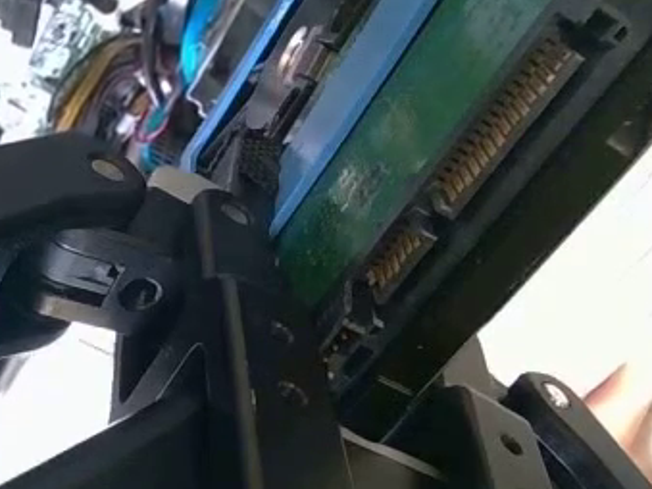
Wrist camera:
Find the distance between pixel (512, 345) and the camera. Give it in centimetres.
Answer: I'd estimate 52.1 centimeters.
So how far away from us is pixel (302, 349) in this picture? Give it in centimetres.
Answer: 9.0 centimeters or so.
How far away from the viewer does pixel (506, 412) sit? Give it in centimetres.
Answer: The camera is 10.4 centimeters from pixel (506, 412).
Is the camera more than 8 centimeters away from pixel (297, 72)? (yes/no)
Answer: Yes.
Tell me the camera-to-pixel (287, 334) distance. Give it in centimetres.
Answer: It's about 9.1 centimeters away.
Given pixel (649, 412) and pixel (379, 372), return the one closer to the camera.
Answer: The closer one is pixel (379, 372).
